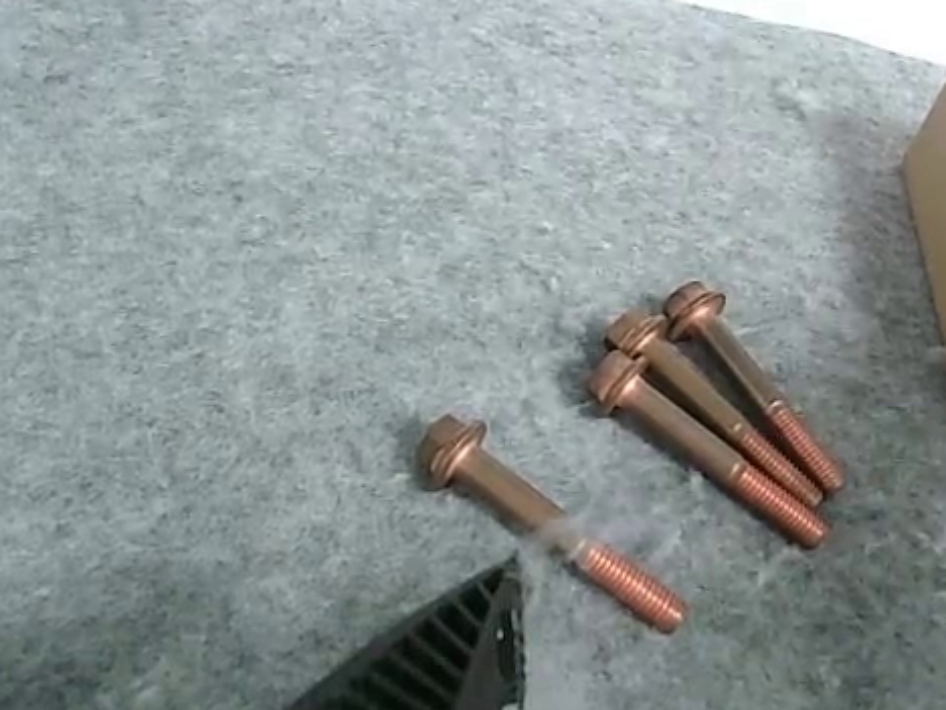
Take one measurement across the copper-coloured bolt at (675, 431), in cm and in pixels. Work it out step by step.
Physical size ≈ 7.2 cm
Edges: (601, 364), (802, 546)
Apparent size = √((802 − 601)² + (546 − 364)²) = 271 px
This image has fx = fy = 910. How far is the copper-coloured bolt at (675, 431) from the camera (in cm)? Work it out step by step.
Depth = focal length × physical size / apparent size = 910 × 7.2 / 271 = 24.2 cm
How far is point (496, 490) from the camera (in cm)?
22.3
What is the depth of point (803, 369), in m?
0.288
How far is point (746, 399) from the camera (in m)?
0.267
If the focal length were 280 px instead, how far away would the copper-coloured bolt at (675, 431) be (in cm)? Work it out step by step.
Depth = focal length × physical size / apparent size = 280 × 7.2 / 271 = 7.4 cm
